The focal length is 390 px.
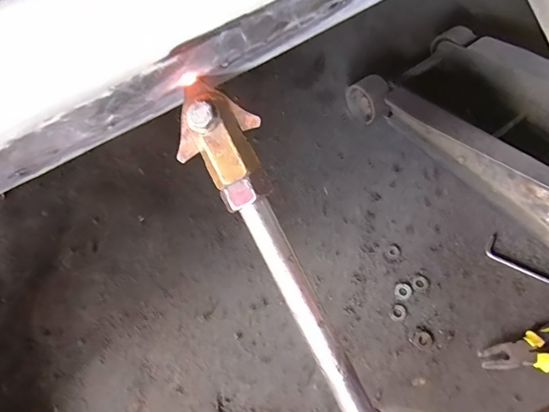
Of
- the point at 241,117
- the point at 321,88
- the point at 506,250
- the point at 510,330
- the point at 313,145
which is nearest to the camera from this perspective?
the point at 241,117

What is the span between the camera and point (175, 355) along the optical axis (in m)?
0.543

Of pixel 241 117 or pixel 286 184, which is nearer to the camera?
pixel 241 117

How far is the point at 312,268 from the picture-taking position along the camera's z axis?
1.980 feet

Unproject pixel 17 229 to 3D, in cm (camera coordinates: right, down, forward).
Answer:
(-42.8, 3.9, 65.4)

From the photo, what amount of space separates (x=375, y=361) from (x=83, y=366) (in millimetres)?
399

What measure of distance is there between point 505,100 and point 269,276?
0.551m

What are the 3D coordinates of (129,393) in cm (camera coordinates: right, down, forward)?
(-19.2, 24.7, 51.8)

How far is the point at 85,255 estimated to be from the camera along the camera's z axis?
24.77 inches

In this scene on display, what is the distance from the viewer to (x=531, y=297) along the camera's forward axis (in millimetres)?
558

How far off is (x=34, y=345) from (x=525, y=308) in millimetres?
701

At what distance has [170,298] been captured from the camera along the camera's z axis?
22.91 inches

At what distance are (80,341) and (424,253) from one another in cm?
52.5

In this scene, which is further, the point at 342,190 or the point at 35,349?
the point at 342,190

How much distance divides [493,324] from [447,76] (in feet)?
1.590

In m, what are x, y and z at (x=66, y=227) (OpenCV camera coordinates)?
(-0.347, 0.036, 0.656)

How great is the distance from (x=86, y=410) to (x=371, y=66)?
870 mm

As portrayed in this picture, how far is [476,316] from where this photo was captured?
21.59 inches

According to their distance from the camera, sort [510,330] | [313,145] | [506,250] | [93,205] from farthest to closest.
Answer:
[313,145], [93,205], [506,250], [510,330]

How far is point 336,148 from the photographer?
0.727 meters

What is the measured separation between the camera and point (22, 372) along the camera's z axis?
54.1cm

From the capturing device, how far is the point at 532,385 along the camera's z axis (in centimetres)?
49.6

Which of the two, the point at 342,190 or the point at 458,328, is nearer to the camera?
the point at 458,328
